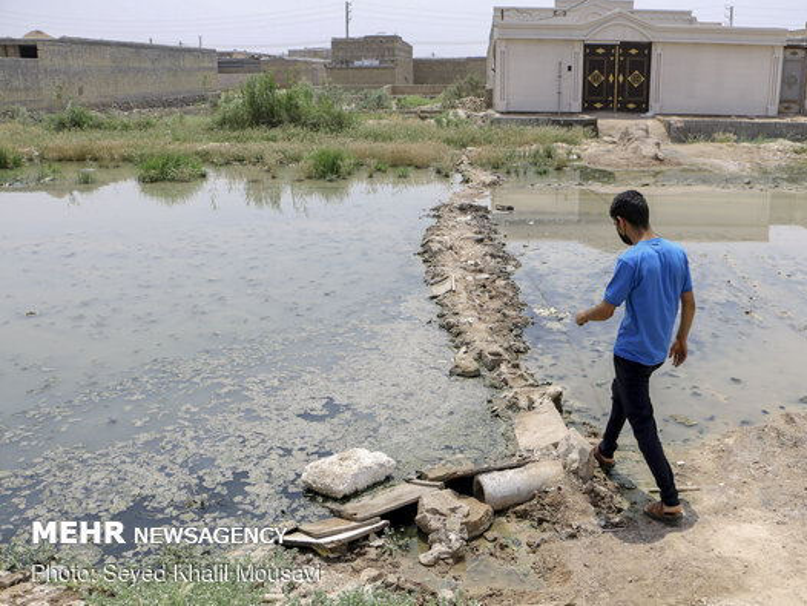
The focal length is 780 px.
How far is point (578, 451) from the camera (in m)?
4.168
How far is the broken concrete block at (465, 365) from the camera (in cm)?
569.5
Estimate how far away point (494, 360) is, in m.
5.824
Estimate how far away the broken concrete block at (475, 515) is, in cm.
377.7
